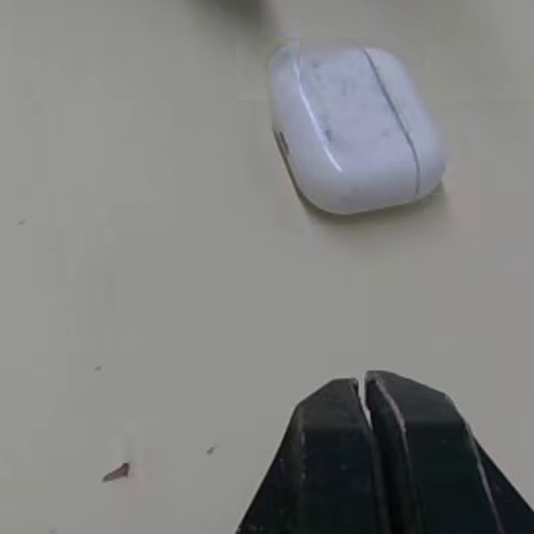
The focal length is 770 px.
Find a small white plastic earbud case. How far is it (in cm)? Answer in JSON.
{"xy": [359, 134], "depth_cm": 21.2}
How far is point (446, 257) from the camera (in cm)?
21.3
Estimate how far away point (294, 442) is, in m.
0.078
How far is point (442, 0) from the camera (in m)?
0.267
